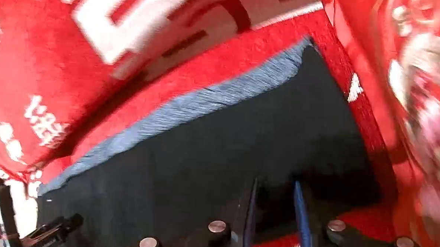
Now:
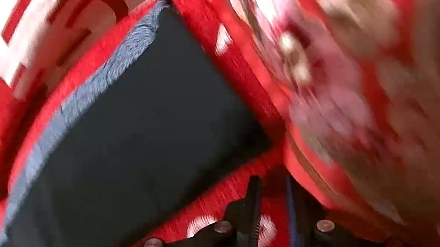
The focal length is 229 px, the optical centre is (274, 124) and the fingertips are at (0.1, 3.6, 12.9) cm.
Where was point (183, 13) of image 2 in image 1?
[322, 53]
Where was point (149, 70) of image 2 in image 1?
[282, 96]
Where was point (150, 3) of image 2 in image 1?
[276, 24]
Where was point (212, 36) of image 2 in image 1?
[344, 81]
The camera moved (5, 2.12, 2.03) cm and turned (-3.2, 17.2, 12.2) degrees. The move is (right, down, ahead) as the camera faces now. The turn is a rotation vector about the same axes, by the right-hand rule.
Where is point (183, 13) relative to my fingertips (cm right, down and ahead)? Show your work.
Same point in image 1: (322, 53)
Lens distortion: too large to triangulate
Estimated depth ≈ 20.4 cm
Right of the camera ≈ -9.4 cm
Down from the camera ≈ -11.6 cm
Offset = (right, down, depth) - fingertips = (-9.4, -11.6, 20.4) - (0.1, 3.6, 12.9) = (-9.5, -15.2, 7.5) cm
Is that point where the fingertips would close? no
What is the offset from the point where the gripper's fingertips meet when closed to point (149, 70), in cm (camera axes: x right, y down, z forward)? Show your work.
Same point in image 1: (282, 96)
Lens distortion: too large to triangulate
Estimated depth ≈ 17.4 cm
Right of the camera ≈ -10.9 cm
Down from the camera ≈ -4.7 cm
Offset = (right, down, depth) - fingertips = (-10.9, -4.7, 17.4) - (0.1, 3.6, 12.9) = (-11.0, -8.3, 4.5) cm
Is that point where the fingertips would close? no
